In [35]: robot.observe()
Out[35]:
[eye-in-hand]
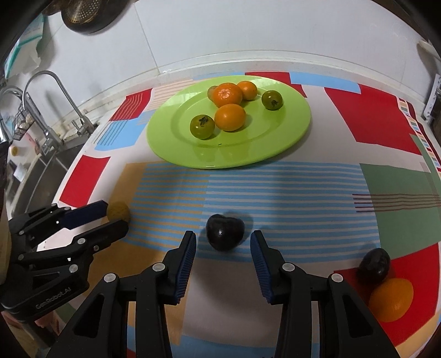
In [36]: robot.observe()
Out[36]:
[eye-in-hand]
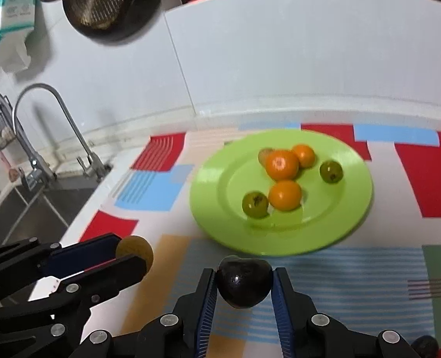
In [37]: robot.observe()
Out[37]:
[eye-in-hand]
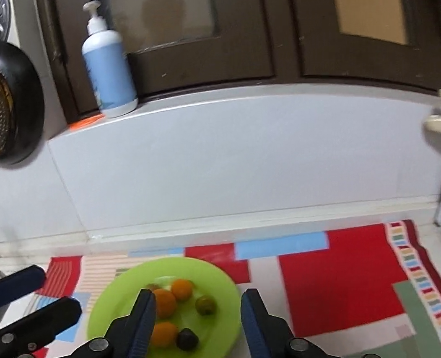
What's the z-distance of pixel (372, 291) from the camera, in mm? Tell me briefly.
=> Maybe 303 millimetres.
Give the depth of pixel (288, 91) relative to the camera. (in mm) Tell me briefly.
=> Around 345 millimetres.
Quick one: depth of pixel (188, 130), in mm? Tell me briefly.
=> It's 353 millimetres away.
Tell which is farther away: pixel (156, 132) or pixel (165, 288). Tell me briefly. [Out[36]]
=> The farther one is pixel (156, 132).
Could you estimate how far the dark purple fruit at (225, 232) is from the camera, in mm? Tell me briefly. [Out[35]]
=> Somewhere near 112 millimetres.
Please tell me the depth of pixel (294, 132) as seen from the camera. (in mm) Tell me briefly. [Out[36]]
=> It's roughly 344 millimetres from the lens.
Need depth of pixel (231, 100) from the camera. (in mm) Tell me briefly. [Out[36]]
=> I'd estimate 398 millimetres.
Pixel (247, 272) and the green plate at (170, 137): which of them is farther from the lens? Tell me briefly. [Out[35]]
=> the green plate at (170, 137)
